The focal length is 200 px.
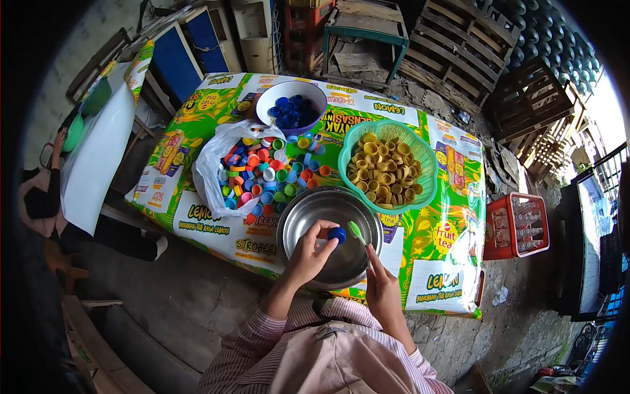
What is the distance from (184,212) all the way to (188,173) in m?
0.135

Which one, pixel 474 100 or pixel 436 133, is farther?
pixel 474 100

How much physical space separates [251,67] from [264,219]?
191.3 cm

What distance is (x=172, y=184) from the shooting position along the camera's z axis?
0.513 m

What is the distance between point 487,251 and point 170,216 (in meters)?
1.229

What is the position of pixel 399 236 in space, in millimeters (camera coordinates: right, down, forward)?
(194, 75, 505)

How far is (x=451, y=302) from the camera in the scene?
1.498ft

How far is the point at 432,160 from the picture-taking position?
0.488 metres

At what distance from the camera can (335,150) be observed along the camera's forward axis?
57.1 centimetres

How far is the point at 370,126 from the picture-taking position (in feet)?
1.671

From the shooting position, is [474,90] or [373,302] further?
[474,90]

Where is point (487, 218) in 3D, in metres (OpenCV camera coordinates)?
(0.744, 0.053, 0.709)

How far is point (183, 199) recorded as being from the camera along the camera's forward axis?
0.508 metres

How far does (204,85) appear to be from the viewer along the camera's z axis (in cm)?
65.3

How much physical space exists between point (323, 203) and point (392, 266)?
238 mm

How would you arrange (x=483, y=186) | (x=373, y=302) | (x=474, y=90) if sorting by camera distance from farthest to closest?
1. (x=474, y=90)
2. (x=483, y=186)
3. (x=373, y=302)

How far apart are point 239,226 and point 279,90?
1.430 feet

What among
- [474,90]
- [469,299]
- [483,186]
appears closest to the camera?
[469,299]

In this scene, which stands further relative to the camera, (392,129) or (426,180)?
(392,129)

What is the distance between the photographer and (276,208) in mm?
507

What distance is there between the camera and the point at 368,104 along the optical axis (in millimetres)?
628

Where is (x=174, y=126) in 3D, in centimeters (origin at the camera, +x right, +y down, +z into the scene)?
(-60.6, -32.2, 59.4)

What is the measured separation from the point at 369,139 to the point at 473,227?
436 mm
